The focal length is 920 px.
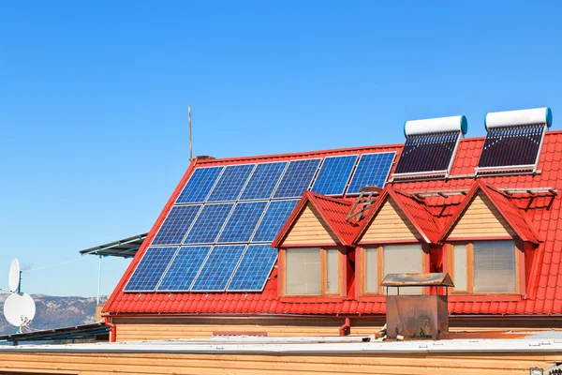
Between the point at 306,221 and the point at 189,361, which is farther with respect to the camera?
the point at 306,221

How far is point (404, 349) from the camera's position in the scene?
21766 mm

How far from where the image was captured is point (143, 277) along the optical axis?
127 ft

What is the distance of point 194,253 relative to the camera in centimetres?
3819

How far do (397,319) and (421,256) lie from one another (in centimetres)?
658

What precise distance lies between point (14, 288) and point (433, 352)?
24.4 meters

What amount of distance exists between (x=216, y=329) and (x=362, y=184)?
8.21m

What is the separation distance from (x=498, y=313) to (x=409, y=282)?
473 cm

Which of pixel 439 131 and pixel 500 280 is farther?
pixel 439 131

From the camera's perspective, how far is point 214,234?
126 feet

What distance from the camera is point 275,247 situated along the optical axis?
3441 cm

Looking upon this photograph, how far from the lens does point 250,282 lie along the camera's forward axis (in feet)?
117

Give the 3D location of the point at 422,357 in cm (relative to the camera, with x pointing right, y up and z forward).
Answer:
(334, -400, 2167)

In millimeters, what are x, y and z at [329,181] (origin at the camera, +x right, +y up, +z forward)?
(2008, 253, 38375)

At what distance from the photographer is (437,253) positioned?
32.9 meters

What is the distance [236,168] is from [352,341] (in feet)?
58.4

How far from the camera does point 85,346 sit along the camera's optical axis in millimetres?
27422

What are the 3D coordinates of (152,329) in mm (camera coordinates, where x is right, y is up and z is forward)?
(-5220, -5752, 37375)

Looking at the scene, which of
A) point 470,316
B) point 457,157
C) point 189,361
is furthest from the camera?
point 457,157

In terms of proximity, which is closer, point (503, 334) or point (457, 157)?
point (503, 334)

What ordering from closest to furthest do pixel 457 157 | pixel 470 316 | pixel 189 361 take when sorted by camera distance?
1. pixel 189 361
2. pixel 470 316
3. pixel 457 157

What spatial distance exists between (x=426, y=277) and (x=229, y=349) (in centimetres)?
686

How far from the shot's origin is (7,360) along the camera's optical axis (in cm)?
2800
